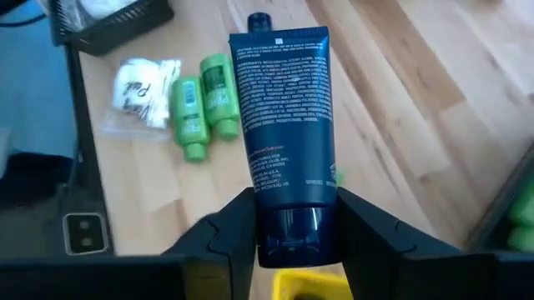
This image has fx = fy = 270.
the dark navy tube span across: 3 cm
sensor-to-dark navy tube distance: 9 cm
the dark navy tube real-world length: 8 cm
